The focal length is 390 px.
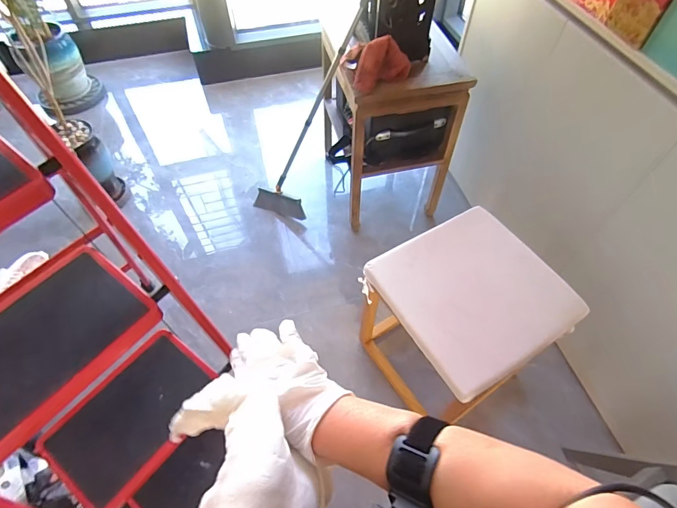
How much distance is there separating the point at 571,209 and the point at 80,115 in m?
2.374

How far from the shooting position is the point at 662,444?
44.23 inches

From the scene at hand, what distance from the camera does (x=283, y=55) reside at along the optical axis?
2.225 metres

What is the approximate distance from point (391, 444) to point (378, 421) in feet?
0.068

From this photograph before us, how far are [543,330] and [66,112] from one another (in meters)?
2.442

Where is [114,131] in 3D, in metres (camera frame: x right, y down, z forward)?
(-1.271, -0.696, 2.238)

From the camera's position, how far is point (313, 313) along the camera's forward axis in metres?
1.407

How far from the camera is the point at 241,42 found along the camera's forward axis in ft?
6.939

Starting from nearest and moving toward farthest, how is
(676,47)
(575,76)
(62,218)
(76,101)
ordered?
(676,47) → (575,76) → (62,218) → (76,101)

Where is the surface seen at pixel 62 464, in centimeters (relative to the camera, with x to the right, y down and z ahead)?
(-49.9, 38.1, 71.3)

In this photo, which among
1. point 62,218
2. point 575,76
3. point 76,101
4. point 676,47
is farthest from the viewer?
point 76,101

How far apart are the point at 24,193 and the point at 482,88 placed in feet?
4.667

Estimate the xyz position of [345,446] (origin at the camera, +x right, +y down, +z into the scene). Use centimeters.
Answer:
(0.6, 15.8, 32.3)

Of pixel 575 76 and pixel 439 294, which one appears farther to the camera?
pixel 575 76

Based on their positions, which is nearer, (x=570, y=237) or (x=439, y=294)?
(x=439, y=294)

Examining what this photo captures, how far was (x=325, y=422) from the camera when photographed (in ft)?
1.097

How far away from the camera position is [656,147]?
90.5 cm

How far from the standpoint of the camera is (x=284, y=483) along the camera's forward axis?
29.0 centimetres

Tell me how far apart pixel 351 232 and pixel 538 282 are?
33.22 inches

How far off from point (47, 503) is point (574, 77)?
5.465 feet

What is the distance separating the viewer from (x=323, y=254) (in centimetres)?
160.2

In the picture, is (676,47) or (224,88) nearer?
(676,47)

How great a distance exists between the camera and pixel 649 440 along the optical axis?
115.4cm
